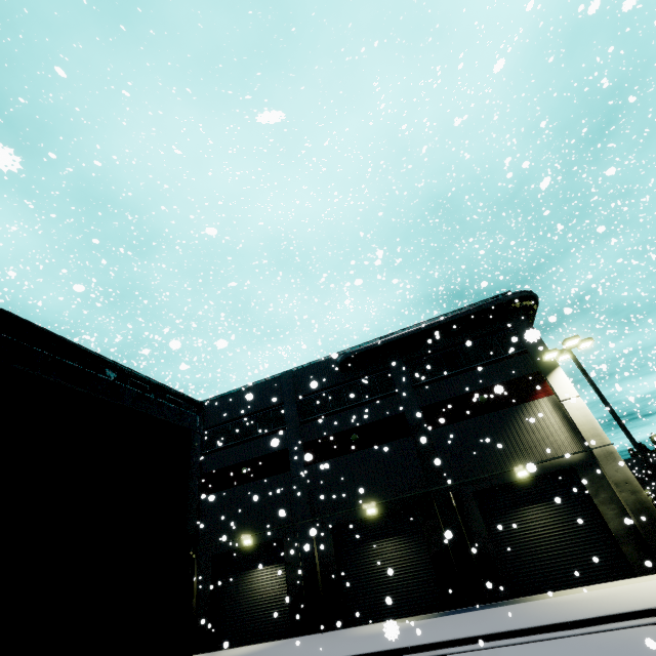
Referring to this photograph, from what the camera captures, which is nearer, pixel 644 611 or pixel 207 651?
pixel 644 611

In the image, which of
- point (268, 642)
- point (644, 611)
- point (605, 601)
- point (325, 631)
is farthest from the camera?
point (268, 642)

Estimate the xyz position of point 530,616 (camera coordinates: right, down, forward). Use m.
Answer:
(6.99, 9.97, 11.33)

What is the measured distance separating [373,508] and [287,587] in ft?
20.8

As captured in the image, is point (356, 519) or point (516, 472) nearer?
point (516, 472)

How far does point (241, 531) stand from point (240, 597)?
10.6 feet

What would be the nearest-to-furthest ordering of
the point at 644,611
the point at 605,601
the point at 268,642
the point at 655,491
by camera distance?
the point at 644,611 → the point at 605,601 → the point at 268,642 → the point at 655,491

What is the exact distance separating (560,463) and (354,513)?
36.0 feet

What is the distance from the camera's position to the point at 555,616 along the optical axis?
10.7 meters

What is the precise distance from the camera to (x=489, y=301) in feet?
67.4

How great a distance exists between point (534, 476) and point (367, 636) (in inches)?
418

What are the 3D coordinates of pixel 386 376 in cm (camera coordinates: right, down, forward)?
(396, 327, 2206)

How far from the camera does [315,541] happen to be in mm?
18500

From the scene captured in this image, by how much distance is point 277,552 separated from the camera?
19.3 metres

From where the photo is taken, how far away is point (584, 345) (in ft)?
58.5

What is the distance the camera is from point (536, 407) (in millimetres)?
17906

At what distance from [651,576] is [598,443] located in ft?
17.1

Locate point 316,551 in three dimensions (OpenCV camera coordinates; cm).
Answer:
(-65, 1242, 1819)

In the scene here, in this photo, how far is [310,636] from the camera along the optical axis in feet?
53.0

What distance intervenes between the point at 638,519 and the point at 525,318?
10848mm

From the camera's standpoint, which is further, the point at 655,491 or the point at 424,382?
the point at 655,491

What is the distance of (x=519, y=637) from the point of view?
10.2 metres

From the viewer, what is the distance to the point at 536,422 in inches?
691
